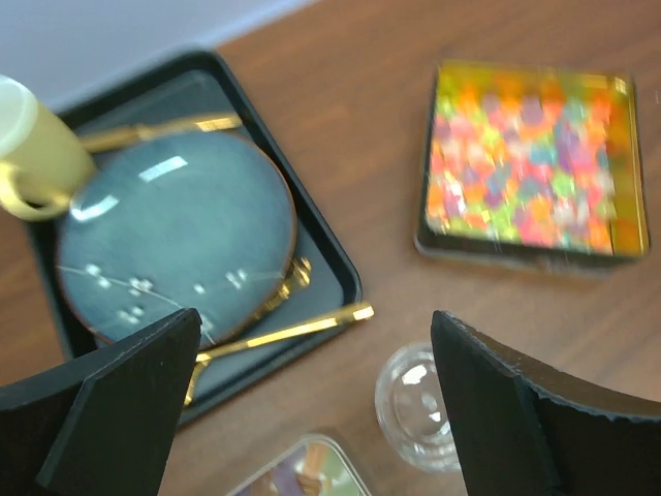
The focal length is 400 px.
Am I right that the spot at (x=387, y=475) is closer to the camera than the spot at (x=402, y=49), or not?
yes
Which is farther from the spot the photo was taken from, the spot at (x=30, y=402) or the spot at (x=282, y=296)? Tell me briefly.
Probably the spot at (x=282, y=296).
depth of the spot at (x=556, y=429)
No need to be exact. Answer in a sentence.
Its depth is about 0.07 meters.
